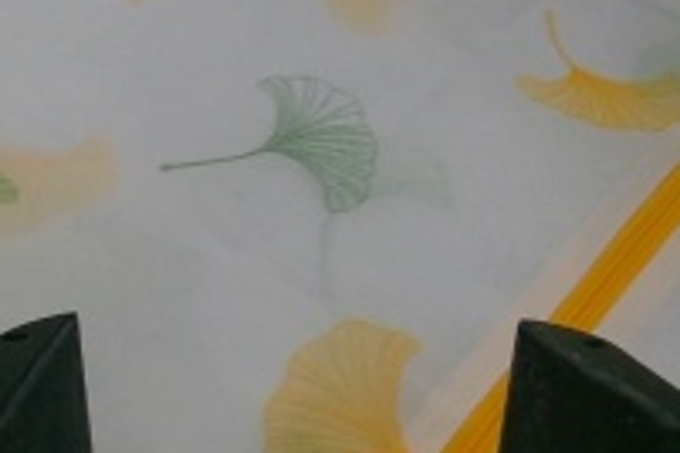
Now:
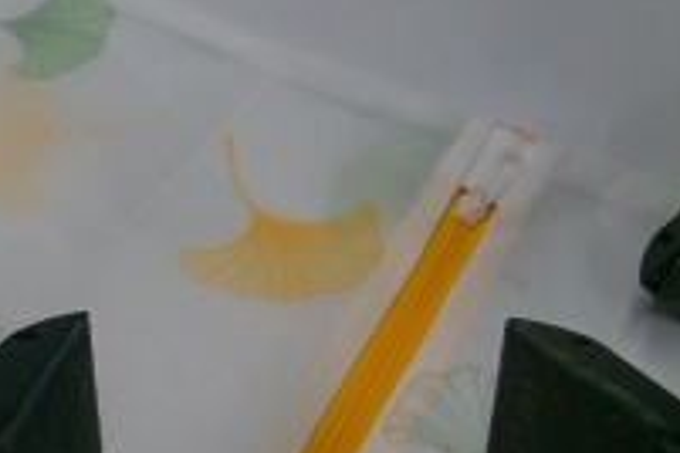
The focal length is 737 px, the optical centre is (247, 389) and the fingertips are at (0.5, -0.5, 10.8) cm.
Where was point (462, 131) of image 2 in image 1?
out of view
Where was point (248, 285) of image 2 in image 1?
[573, 110]
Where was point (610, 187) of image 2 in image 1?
out of view
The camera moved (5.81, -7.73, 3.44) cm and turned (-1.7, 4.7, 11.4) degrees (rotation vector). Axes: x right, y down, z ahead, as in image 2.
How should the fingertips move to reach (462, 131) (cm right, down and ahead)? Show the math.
Match in image 1: out of view, so can't triangulate
Estimated depth ≈ 21.3 cm
Right of the camera = (x - centre x) × depth / focal length = (462 - 247) × 21.3 / 737 = 6.2 cm
Down from the camera = (y - centre y) × depth / focal length = (131 - 389) × 21.3 / 737 = -7.5 cm
Offset = (right, down, depth) - fingertips = (6.2, -7.5, 21.3) - (0.5, -0.5, 10.8) = (5.7, -7.0, 10.5) cm
Would the fingertips close on that exact spot? no
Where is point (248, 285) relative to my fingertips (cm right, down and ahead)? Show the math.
Match in image 1: (573, 110)
Lens distortion: small
With the camera's turn undone = (573, 110) rotated by (1.7, -4.7, -11.4) degrees = (445, 41)
Shift in y = 41 - 285 = -244 px
Pixels from centre = 41 - 389 = -348 px
Depth = (focal length × move down - pixels from centre × move ahead) / shift = (737 × (-7.73) - (-348) × 3.44) / (-244) = (-5697.01 - (-1197.12)) / (-244) = -4499.89 / (-244) = 18.4 cm
Right of the camera = (x - centre x) × depth / focal length = (248 - 247) × 18.4 / 737 = 0.0 cm
Down from the camera = (y - centre y) × depth / focal length = (285 - 389) × 18.4 / 737 = -2.6 cm
Offset = (right, down, depth) - fingertips = (0.0, -2.6, 18.4) - (0.5, -0.5, 10.8) = (-0.5, -2.1, 7.6) cm
Would the fingertips close on that exact spot? no
